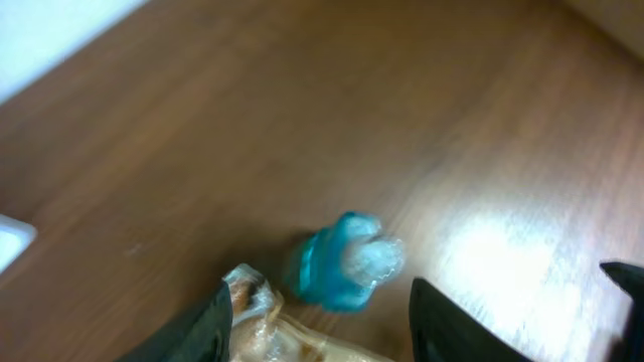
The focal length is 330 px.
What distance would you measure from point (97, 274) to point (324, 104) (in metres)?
0.310

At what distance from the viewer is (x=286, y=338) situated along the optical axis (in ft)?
1.001

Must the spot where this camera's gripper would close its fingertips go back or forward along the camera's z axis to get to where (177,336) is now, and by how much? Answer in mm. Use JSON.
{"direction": "back", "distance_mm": 32}

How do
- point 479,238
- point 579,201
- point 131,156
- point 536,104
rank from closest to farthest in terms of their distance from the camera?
1. point 131,156
2. point 479,238
3. point 579,201
4. point 536,104

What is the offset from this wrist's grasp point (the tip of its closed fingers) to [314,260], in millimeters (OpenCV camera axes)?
(-7, 44, 224)

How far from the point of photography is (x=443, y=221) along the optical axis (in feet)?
1.324

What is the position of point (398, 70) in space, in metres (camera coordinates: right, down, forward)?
(0.107, -0.155, 0.457)

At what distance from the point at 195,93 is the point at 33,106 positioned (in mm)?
166

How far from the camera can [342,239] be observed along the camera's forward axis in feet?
0.773

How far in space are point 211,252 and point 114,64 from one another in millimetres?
250

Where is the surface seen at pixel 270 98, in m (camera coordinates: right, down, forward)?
(-0.065, -0.104, 0.406)

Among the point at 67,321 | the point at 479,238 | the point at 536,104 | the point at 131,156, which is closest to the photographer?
the point at 67,321

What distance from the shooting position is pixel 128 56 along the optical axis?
38.5cm

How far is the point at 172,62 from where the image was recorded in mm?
394

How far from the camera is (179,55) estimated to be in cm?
39.8

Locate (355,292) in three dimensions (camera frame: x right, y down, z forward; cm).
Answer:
(2.3, 7.6, 22.3)

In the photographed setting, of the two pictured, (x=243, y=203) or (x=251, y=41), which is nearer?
(x=243, y=203)

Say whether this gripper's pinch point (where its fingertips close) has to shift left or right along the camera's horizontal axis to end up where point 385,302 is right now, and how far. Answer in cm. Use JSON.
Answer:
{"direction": "right", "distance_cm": 7.1}

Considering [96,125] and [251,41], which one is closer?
[96,125]

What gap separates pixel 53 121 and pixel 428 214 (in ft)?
1.429

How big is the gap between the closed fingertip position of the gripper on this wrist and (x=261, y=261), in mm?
267

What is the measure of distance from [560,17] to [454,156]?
0.365m

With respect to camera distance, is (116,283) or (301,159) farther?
(301,159)

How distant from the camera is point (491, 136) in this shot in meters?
0.456

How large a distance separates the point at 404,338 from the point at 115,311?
295 millimetres

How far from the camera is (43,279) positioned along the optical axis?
30.6cm

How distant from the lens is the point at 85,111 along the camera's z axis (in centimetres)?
35.7
